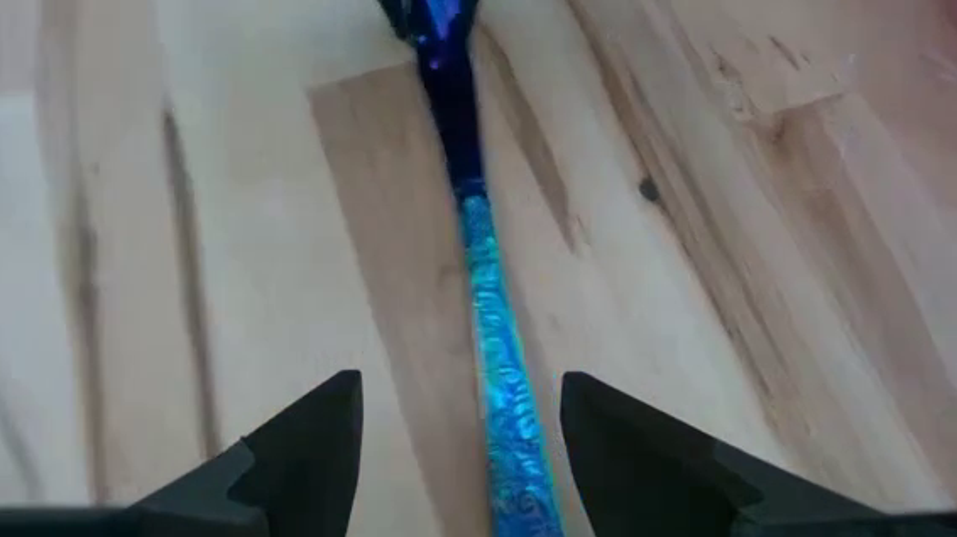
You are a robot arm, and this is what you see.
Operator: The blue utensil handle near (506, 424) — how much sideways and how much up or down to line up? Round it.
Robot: Right by 1 cm; down by 3 cm
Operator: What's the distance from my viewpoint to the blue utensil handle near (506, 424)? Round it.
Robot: 15 cm
